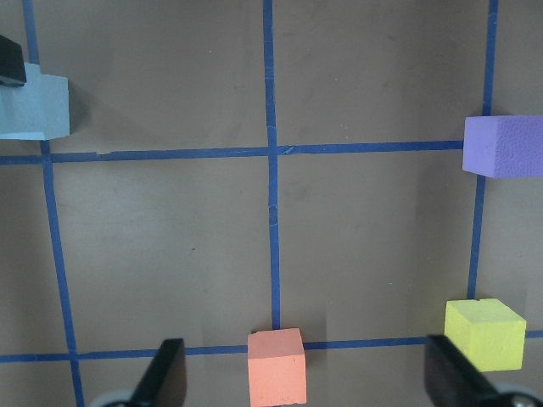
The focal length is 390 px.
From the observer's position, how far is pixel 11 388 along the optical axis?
47.2cm

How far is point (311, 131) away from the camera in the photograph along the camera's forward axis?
0.43m

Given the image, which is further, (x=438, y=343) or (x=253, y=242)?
(x=253, y=242)

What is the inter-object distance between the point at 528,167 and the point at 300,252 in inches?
9.66

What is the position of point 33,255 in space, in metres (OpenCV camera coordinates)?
(-0.270, 0.058, 0.444)

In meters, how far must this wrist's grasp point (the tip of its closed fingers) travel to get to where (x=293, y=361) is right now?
0.28

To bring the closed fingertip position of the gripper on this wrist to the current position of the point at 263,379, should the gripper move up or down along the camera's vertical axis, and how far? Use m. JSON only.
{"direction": "down", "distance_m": 0.128}

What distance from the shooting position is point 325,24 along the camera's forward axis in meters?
0.41

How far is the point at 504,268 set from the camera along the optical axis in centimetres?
46.8

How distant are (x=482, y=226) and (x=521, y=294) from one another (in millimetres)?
103

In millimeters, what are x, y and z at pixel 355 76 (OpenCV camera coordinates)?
(89, -137, 420)

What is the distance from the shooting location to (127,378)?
47.5 centimetres

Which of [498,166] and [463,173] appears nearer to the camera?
[498,166]

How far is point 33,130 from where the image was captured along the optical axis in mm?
357

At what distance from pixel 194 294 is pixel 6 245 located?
0.22m

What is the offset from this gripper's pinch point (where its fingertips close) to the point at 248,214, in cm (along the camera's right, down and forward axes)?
(-4.0, -4.7, 28.4)

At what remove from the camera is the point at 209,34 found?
0.41 meters

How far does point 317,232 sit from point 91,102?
0.930 feet

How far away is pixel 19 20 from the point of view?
399 millimetres

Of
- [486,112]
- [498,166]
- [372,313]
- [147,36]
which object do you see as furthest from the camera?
[372,313]

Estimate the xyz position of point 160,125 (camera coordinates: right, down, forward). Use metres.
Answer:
(-0.120, -0.085, 0.423)

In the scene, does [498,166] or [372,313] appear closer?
[498,166]

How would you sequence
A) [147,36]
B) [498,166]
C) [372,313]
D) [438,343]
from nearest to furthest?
[438,343] → [498,166] → [147,36] → [372,313]

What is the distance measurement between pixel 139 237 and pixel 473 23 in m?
0.43

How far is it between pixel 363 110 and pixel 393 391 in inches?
13.67

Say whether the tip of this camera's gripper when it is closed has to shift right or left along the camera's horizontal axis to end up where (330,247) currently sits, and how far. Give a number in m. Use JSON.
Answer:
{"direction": "right", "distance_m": 0.055}

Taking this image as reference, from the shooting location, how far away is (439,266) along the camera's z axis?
1.524 feet
